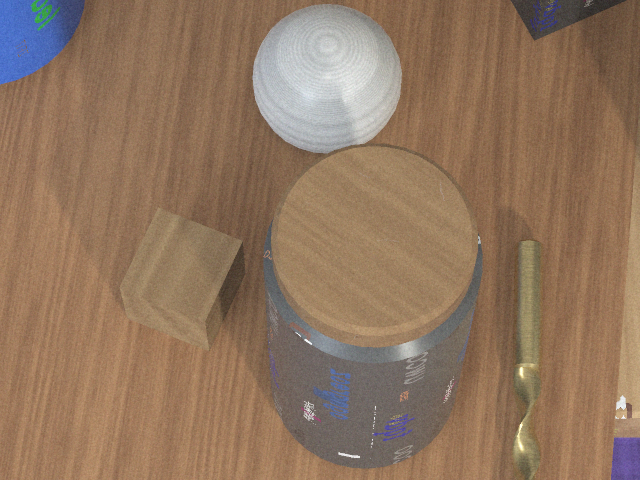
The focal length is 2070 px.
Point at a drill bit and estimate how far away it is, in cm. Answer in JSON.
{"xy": [527, 354], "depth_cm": 76.6}
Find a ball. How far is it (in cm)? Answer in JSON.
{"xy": [327, 78], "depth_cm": 76.0}
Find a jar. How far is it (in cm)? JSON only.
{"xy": [369, 302], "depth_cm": 62.8}
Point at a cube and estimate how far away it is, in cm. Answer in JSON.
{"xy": [183, 279], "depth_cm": 75.2}
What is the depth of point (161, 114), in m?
0.814
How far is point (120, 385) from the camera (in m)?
0.773
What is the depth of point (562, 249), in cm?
79.4
